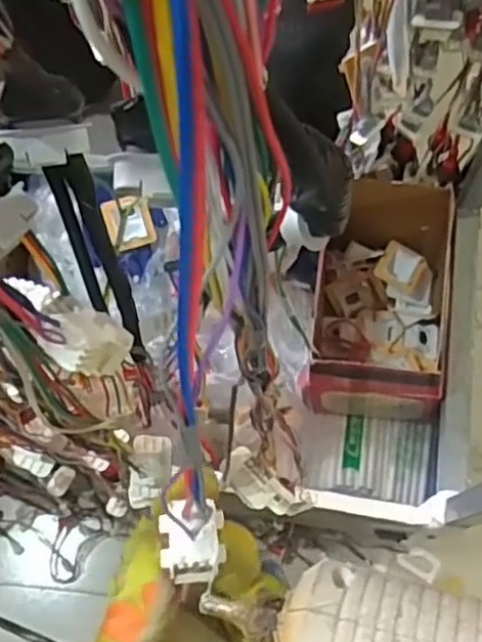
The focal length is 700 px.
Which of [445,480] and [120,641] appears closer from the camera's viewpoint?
[120,641]

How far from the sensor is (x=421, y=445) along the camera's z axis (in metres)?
0.985

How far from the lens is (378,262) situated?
101.5 centimetres

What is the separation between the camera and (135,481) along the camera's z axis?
0.480 m

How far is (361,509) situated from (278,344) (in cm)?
26.5

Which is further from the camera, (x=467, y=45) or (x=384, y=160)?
(x=384, y=160)

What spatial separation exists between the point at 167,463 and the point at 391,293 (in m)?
0.615

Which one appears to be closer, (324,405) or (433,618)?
(433,618)

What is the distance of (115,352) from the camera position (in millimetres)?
257

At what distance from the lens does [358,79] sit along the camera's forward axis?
74.2cm

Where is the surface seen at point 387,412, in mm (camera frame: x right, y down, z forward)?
(212, 132, 995)

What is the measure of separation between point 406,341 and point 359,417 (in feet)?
0.428

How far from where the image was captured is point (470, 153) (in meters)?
0.892

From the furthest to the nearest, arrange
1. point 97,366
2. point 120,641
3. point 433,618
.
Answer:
1. point 97,366
2. point 120,641
3. point 433,618

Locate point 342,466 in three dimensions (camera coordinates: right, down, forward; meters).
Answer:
(0.146, 0.209, 0.987)

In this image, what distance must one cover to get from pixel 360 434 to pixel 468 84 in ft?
1.593

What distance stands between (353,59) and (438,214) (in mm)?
314

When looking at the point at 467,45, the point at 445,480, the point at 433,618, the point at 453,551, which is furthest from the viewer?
the point at 453,551

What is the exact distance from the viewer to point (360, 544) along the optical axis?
3.702ft

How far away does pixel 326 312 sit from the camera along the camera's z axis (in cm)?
106.6

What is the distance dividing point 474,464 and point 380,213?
46.3 cm

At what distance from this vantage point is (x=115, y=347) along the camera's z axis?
256 mm

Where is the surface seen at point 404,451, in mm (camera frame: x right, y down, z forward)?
(236, 187, 988)
